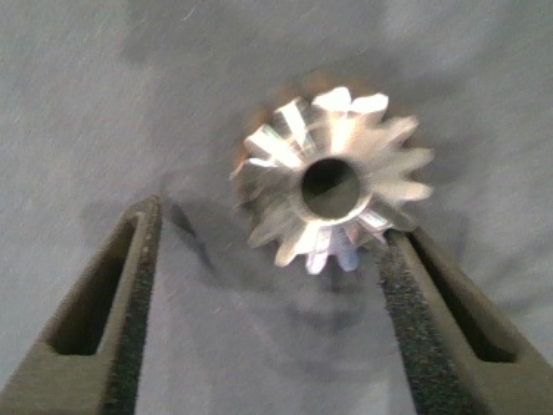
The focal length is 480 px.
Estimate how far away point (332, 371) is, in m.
0.160
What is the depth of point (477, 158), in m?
0.127
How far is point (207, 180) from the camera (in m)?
0.130
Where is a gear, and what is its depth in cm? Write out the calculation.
Pixel: (325, 186)
Edges: (245, 206), (430, 152)
Span in pixels = √((430 − 245)² + (206 − 152)²) = 193 px
True span ≈ 4.5 cm
Depth = focal length × true span / span in pixels = 480 × 4.5 / 193 = 11.2 cm
